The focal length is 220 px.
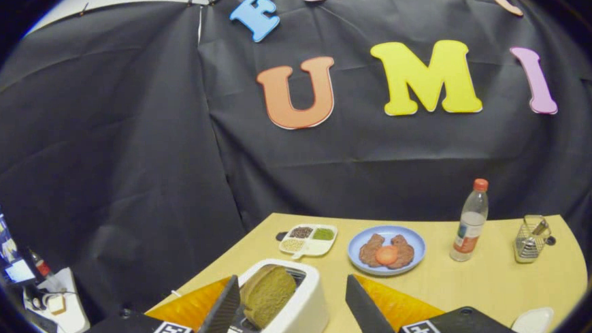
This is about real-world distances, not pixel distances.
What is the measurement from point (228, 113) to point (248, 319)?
3.086 ft

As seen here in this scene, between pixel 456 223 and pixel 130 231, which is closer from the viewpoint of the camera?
pixel 456 223

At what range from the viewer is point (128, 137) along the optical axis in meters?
0.672

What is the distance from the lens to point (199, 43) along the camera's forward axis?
2.903 ft

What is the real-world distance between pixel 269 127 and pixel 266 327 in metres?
0.836

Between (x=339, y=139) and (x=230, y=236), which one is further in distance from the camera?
(x=230, y=236)

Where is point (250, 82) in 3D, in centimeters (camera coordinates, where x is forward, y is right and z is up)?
(89.6, -19.8, 43.0)

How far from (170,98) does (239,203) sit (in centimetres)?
68.6

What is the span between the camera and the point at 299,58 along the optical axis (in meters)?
0.790

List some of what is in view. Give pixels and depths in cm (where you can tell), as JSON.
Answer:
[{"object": "pale yellow bench", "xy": [478, 281]}, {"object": "white toaster", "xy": [288, 332], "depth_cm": 18.8}, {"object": "brown bread slice", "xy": [267, 293], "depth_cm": 22.2}, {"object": "blue plate", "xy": [386, 249], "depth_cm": 48.9}]

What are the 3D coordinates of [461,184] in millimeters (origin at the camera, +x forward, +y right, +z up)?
(621, 599, -58)

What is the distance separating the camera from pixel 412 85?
63.6cm

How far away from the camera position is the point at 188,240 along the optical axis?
2.839ft

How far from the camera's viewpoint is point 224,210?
40.42 inches

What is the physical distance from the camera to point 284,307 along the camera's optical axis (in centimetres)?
22.2

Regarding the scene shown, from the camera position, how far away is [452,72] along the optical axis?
1.783 ft

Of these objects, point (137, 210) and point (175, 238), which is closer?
point (137, 210)

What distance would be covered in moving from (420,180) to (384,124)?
0.852 ft
